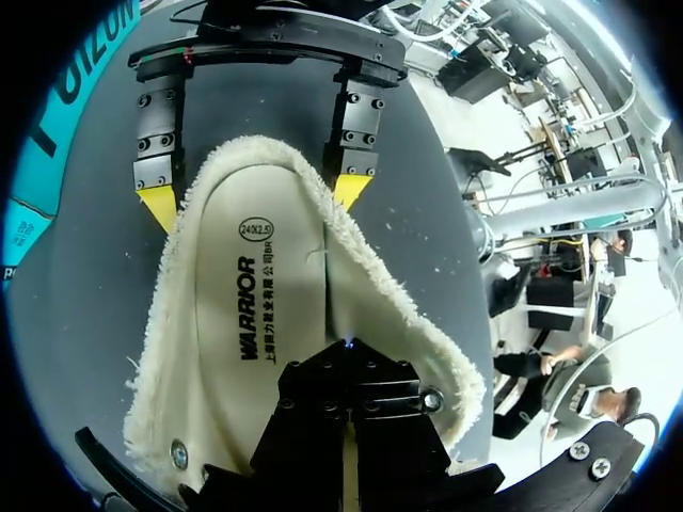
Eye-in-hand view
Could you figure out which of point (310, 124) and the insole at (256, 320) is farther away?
point (310, 124)

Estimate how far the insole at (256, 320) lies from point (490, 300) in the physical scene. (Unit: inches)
40.0 in

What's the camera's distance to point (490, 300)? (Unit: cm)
84.8 cm

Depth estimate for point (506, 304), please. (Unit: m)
0.755 m

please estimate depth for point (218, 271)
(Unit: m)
0.093 m

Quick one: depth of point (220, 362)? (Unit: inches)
3.5 in

